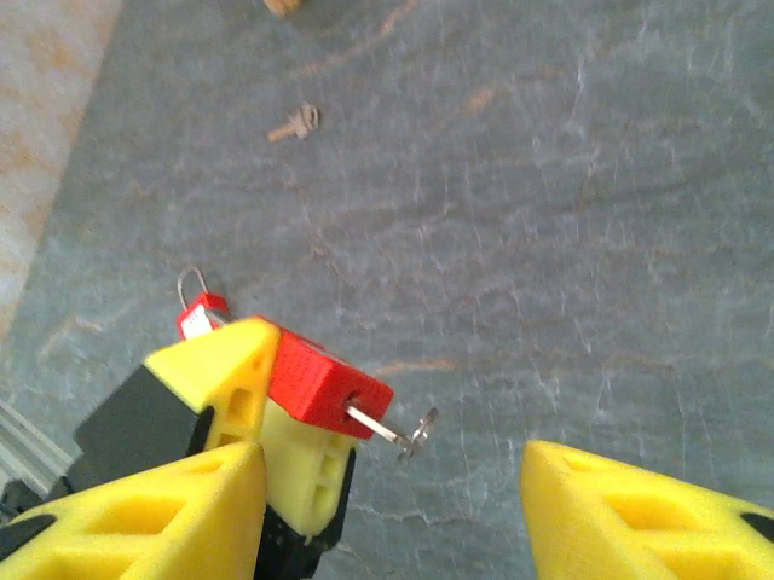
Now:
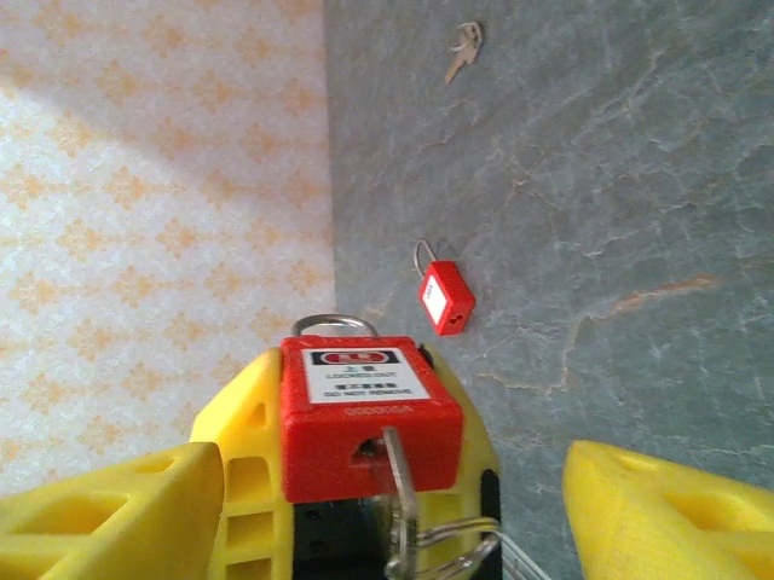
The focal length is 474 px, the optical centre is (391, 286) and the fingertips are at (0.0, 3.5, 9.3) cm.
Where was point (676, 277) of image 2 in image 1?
[427, 356]
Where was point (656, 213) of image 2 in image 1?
[423, 309]
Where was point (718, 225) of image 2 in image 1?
[462, 329]
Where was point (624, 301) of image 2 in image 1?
[385, 367]
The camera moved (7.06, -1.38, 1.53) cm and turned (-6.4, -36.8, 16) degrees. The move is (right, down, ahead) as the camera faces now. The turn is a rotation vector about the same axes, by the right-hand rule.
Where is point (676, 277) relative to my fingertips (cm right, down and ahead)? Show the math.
In image 1: (427, 356)
Lens distortion: small
Corrected for the turn = (427, 356) rotated by (6.4, 36.8, -16) degrees = (817, 246)
Disparity in x = 817 - 676 = 141 px
Pixels from centre = 817 - 391 = 426 px
Depth = (focal length × move right - pixels from centre × move ahead) / disparity = (474 × 7.06 - 426 × 1.53) / 141 = (3346.44 - 651.78) / 141 = 2694.66 / 141 = 19.1 cm
Right of the camera = (x - centre x) × depth / focal length = (676 - 391) × 19.1 / 474 = 11.5 cm
Down from the camera = (y - centre y) × depth / focal length = (277 - 286) × 19.1 / 474 = -0.4 cm
From the fingertips = (right, down, depth) - fingertips = (11.5, -0.4, 19.1) - (0.0, 3.5, 9.3) = (11.5, -3.9, 9.8) cm
If I closed now, would that point be between the fingertips? no
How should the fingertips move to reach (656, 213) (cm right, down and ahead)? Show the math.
In image 1: (423, 309)
Lens distortion: small
Corrected for the turn = (423, 309) rotated by (6.4, 36.8, -16) degrees = (793, 188)
Disparity in x = 793 - 656 = 137 px
Pixels from centre = 793 - 391 = 402 px
Depth = (focal length × move right - pixels from centre × move ahead) / disparity = (474 × 7.06 - 402 × 1.53) / 137 = (3346.44 - 615.06) / 137 = 2731.38 / 137 = 19.9 cm
Right of the camera = (x - centre x) × depth / focal length = (656 - 391) × 19.9 / 474 = 11.1 cm
Down from the camera = (y - centre y) × depth / focal length = (213 - 286) × 19.9 / 474 = -3.1 cm
From the fingertips = (right, down, depth) - fingertips = (11.1, -3.1, 19.9) - (0.0, 3.5, 9.3) = (11.1, -6.6, 10.6) cm
If I closed now, would that point be between the fingertips? no
